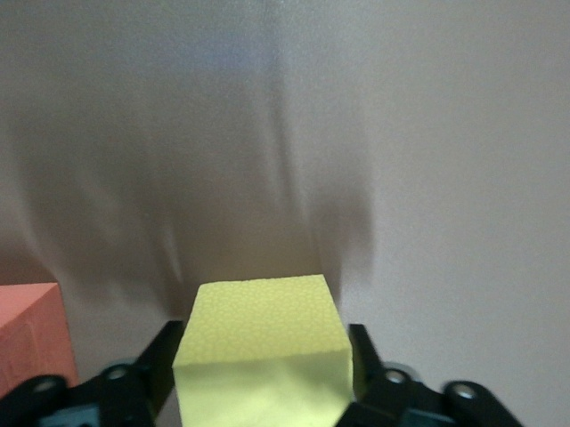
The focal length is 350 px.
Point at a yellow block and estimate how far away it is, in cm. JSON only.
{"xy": [264, 358], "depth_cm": 11.2}
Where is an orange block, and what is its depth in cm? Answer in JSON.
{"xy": [34, 333], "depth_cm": 14.1}
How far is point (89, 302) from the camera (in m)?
0.161
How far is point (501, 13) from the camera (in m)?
0.144
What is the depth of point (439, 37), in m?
0.145
